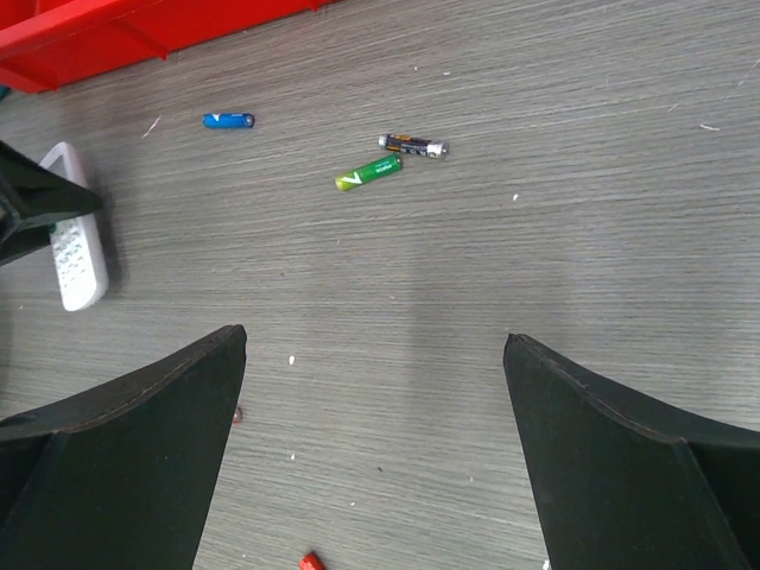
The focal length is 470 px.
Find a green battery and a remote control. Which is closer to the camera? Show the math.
Green battery: at (388, 165), depth ≈ 28.2 cm
Remote control: at (75, 238), depth ≈ 36.1 cm
Comparison: 28.2 < 36.1
Answer: green battery
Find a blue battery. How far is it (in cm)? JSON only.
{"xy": [211, 119], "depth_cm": 34.5}
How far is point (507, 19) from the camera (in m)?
0.270
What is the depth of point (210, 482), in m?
0.121
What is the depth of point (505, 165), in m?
0.262
